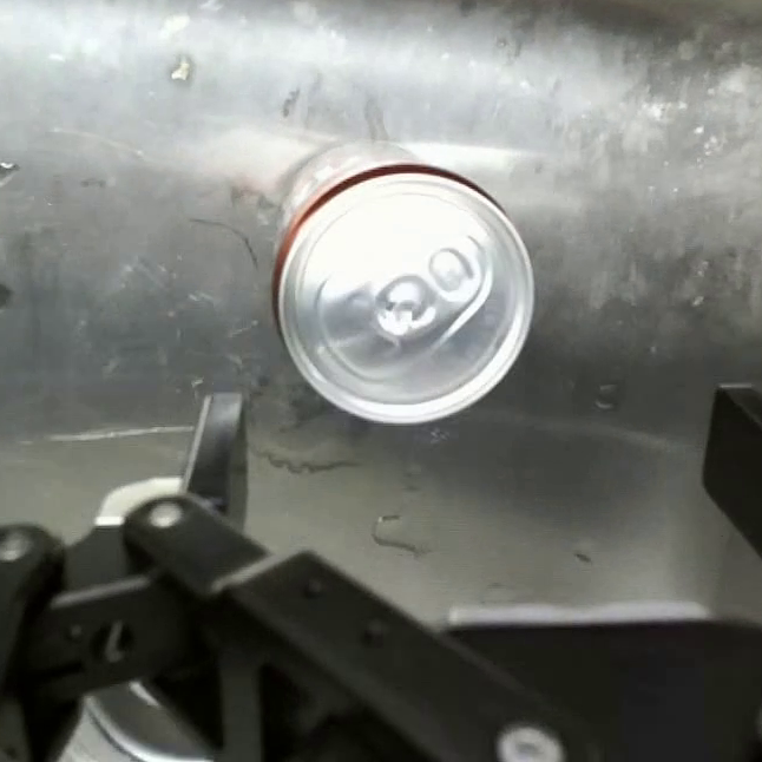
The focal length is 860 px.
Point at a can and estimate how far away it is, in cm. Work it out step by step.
Pixel: (405, 268)
Edges: (385, 423), (421, 162)
Size in the image = sqrt((421 - 385)^2 + (423 - 162)^2) = 263 px
Real size ≈ 5.6 cm
Depth = focal length * real size / size in the image = 860 * 5.6 / 263 = 18.3 cm
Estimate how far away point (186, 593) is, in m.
0.099
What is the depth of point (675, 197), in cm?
28.1
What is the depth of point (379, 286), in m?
0.179
